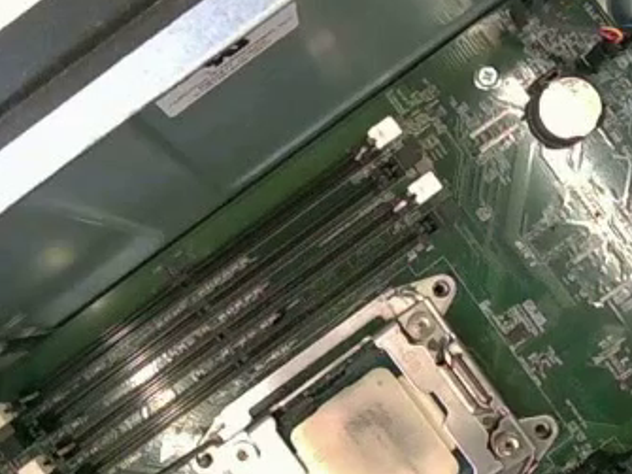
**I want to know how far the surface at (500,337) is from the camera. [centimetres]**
approx. 24.0 centimetres

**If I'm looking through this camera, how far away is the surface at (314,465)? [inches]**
approx. 9.1 inches

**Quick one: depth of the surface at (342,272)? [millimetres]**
approx. 240 millimetres

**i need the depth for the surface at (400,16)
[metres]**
approx. 0.185 metres

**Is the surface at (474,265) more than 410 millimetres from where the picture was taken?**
no

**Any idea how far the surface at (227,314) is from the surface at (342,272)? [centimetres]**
approx. 3.9 centimetres

